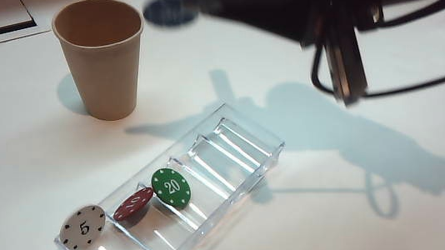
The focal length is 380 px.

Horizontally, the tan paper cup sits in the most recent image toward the left.
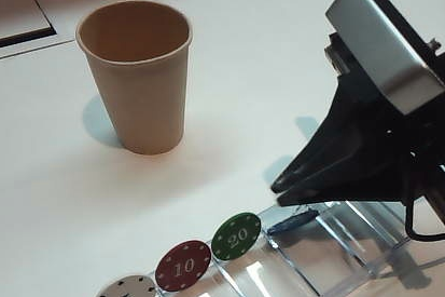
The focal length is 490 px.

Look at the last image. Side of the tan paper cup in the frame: left.
